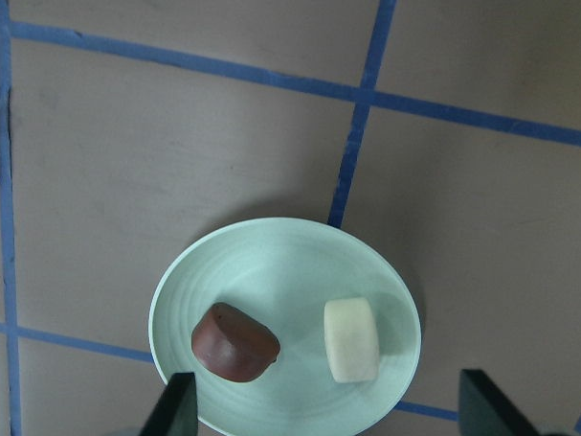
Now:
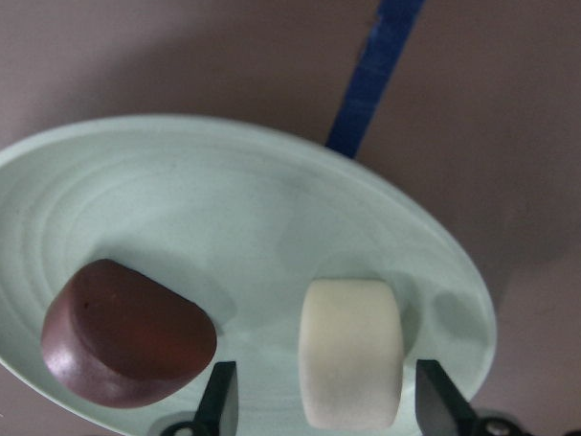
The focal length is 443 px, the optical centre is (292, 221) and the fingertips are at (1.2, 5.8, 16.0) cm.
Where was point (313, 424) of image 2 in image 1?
[337, 380]
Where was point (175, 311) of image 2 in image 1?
[259, 327]
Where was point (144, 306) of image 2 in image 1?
[244, 321]
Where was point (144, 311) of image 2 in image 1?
[245, 323]
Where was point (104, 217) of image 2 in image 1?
[224, 278]
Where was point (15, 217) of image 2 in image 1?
[184, 280]
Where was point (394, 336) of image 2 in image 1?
[372, 325]
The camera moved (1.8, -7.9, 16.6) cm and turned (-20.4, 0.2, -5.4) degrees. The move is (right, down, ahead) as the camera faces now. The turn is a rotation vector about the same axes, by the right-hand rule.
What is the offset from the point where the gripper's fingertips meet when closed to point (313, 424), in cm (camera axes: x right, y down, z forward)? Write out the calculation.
In image 1: (337, 380)
Lens distortion: small
With the camera's turn undone = (337, 380) rotated by (20.4, -0.2, 5.4) degrees = (326, 219)
Shift in y = 219 - 424 = -205 px
Pixels from centre = 219 - 221 = -2 px
Depth = (focal length * move down - pixels from centre * move ahead) / shift = (443 * (-7.9) - (-2) * 16.6) / (-205) = (-3499.7 - (-33.2)) / (-205) = -3466.5 / (-205) = 16.9 cm
Right of the camera = (x - centre x) * depth / focal length = (313 - 292) * 16.9 / 443 = 0.8 cm
Down from the camera = (y - centre y) * depth / focal length = (424 - 221) * 16.9 / 443 = 7.7 cm
Offset = (right, down, depth) - fingertips = (0.8, 7.7, 16.9) - (1.2, 5.8, 16.0) = (-0.4, 1.9, 0.9) cm
Between the fingers? no
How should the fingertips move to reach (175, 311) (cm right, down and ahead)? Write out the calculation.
In image 1: (259, 327)
Lens distortion: small
With the camera's turn undone = (259, 327) rotated by (20.4, -0.2, 5.4) degrees = (256, 164)
Shift in y = 164 - 311 = -147 px
Pixels from centre = 164 - 221 = -57 px
Depth = (focal length * move down - pixels from centre * move ahead) / shift = (443 * (-7.9) - (-57) * 16.6) / (-147) = (-3499.7 - (-946.2)) / (-147) = -2553.5 / (-147) = 17.4 cm
Right of the camera = (x - centre x) * depth / focal length = (175 - 292) * 17.4 / 443 = -4.6 cm
Down from the camera = (y - centre y) * depth / focal length = (311 - 221) * 17.4 / 443 = 3.5 cm
Offset = (right, down, depth) - fingertips = (-4.6, 3.5, 17.4) - (1.2, 5.8, 16.0) = (-5.8, -2.3, 1.4) cm
Between the fingers? no
